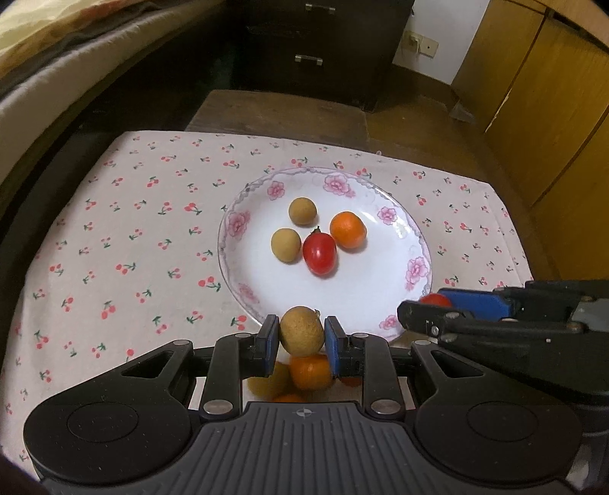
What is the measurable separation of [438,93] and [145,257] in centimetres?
153.8

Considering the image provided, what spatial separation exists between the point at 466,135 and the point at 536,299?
1.244 meters

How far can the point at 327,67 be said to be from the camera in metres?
0.835

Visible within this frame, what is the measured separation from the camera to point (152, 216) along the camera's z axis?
0.858 ft

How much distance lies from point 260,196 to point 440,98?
4.738ft

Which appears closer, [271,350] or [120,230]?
[271,350]

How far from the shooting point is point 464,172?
35.72 inches

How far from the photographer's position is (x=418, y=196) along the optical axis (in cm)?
34.4

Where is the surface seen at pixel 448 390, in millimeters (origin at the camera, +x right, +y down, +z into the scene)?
(38, 35, 63)

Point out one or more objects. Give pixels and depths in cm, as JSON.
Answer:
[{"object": "cherry tomato", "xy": [320, 249], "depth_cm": 23.9}, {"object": "cherry-print cloth", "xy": [126, 236], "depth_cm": 24.1}, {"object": "white plate", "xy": [385, 301], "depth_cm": 24.5}, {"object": "small orange", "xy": [348, 229], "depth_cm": 25.2}, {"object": "brown longan", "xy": [302, 330], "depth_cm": 14.6}]

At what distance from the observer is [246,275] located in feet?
0.746

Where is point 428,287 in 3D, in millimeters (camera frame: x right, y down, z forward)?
(108, 26, 230)

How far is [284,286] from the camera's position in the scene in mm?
241

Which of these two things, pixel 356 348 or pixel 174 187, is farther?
pixel 174 187

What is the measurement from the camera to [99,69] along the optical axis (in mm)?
240

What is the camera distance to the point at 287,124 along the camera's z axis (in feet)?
1.321

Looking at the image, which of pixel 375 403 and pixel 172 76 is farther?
pixel 172 76

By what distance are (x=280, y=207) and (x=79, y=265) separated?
21.1cm
